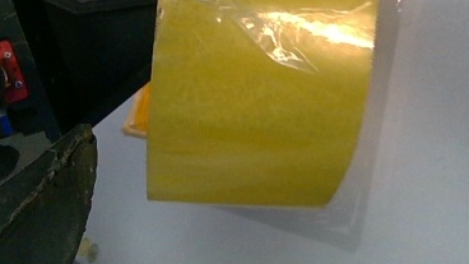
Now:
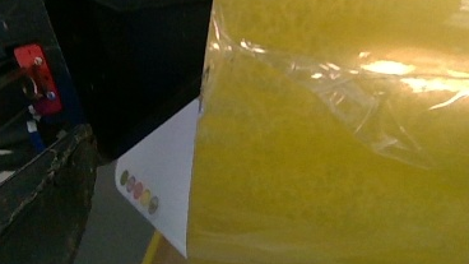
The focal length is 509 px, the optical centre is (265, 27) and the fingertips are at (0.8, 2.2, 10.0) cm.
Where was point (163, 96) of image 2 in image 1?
[115, 84]
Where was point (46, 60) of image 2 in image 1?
[15, 54]
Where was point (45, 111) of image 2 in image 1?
[13, 99]
